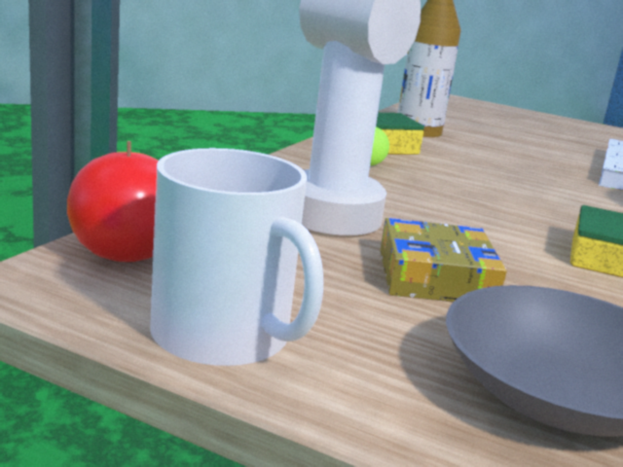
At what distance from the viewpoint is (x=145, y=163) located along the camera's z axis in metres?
0.511

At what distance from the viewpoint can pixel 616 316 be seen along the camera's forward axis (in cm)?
47.1

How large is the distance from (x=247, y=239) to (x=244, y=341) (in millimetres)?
61

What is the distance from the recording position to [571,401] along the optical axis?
0.422 meters

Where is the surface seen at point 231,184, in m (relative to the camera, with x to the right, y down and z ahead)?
(-0.049, -0.030, 0.467)

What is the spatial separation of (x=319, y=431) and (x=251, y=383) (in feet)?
0.169

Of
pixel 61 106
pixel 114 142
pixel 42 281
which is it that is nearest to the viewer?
pixel 42 281

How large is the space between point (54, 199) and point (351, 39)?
4.355ft

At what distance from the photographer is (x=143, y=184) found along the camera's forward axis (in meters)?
0.498

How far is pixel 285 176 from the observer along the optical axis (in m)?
0.450

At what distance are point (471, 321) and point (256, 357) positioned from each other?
13.2 cm

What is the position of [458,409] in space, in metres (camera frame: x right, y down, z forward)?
(0.079, 0.095, 0.409)

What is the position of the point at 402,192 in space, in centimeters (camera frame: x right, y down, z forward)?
(9.1, -4.1, 75.7)

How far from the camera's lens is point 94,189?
0.493 meters

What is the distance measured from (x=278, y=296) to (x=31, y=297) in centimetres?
16.2

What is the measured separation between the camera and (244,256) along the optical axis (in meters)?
0.400

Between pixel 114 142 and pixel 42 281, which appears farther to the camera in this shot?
pixel 114 142

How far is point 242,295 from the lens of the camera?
409 millimetres

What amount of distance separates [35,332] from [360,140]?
0.969 feet

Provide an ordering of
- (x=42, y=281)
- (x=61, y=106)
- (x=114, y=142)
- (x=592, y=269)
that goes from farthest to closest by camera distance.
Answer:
(x=114, y=142), (x=61, y=106), (x=592, y=269), (x=42, y=281)

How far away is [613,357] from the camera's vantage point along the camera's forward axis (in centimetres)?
46.0

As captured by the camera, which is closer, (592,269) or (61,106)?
(592,269)

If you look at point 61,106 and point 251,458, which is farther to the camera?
point 61,106
